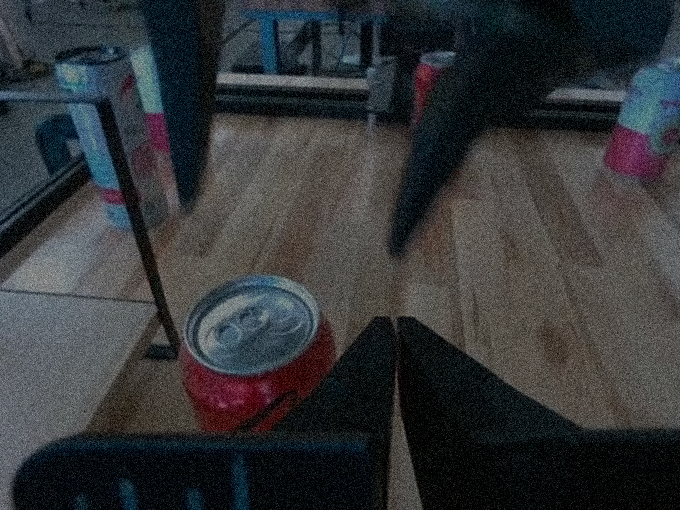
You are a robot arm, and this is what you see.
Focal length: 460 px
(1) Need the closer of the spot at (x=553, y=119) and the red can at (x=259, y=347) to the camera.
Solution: The red can at (x=259, y=347).
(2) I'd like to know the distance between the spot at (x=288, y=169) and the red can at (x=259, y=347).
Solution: 39.7 cm.
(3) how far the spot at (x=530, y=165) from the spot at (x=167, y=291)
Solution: 43.5 cm.
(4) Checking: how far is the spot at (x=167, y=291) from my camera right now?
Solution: 38.2 cm.
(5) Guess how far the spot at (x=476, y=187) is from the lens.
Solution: 51.1 cm.
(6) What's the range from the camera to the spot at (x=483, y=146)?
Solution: 59.3 cm.
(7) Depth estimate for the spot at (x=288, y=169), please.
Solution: 54.8 cm.
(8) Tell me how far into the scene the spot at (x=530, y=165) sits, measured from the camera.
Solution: 55.3 cm.
